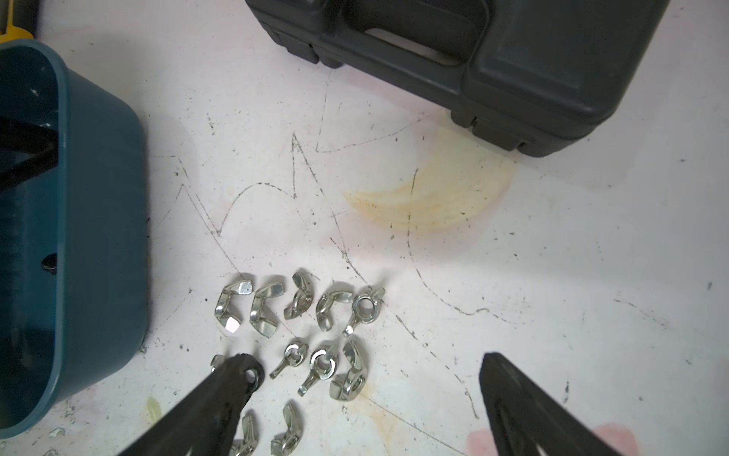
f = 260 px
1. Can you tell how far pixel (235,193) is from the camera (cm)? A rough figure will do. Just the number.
21
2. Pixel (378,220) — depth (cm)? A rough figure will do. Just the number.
19
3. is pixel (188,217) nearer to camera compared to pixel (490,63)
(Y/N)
N.
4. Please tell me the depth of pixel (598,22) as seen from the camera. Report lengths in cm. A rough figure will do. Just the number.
12
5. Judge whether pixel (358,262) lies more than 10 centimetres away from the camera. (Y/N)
Y.
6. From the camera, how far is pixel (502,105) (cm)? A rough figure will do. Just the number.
14
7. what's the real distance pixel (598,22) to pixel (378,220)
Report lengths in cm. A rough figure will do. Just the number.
15
